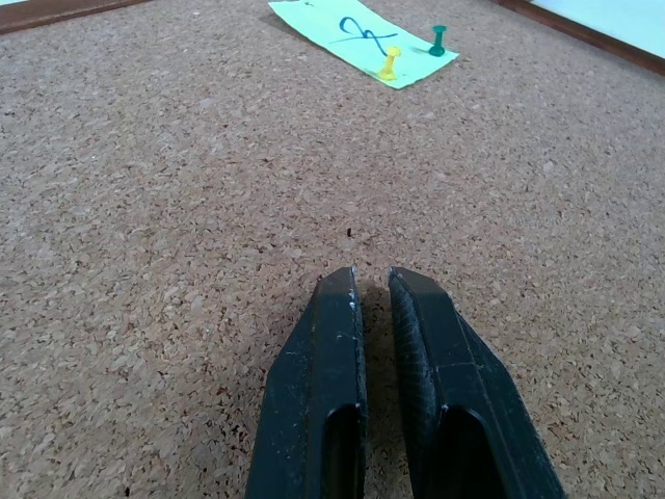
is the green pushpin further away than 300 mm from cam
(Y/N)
N.
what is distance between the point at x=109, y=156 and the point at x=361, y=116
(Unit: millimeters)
Close to 87 mm.
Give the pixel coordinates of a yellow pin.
x=388, y=66
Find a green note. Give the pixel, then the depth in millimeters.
x=358, y=38, 195 mm
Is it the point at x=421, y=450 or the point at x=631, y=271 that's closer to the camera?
I'd say the point at x=421, y=450.
